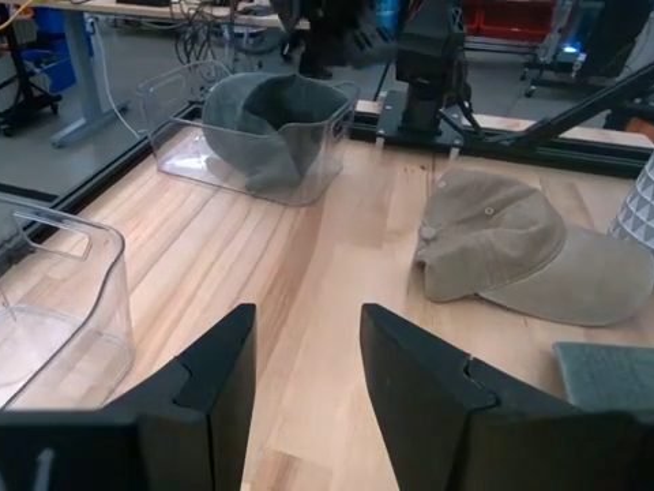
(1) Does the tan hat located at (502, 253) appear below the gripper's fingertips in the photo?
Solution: No.
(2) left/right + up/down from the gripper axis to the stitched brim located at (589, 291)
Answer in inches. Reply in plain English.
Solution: The sideways and vertical offset from the gripper's axis to the stitched brim located at (589, 291) is 10.4 inches to the right and 4.2 inches down.
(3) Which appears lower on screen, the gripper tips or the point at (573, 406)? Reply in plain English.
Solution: In the photo, the point at (573, 406) appears lower than the gripper tips.
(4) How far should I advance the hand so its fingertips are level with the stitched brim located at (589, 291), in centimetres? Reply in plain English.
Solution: The stitched brim located at (589, 291) lies ahead of the gripper tips, along the gripper axis, by 24.8 centimetres.
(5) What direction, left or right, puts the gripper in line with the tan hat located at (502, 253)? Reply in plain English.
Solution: To bring the tool in line with the tan hat located at (502, 253), nudge it right.
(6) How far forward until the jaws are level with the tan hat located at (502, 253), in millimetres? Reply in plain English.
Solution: The forward distance from the fingertips along the approach axis to the tan hat located at (502, 253) is 260 millimetres.
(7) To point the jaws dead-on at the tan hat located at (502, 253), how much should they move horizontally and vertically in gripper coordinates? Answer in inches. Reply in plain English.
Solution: The in-plane displacement from the gripper axis to the tan hat located at (502, 253) amounts to 7.4 inches to the right and 3.0 inches down.
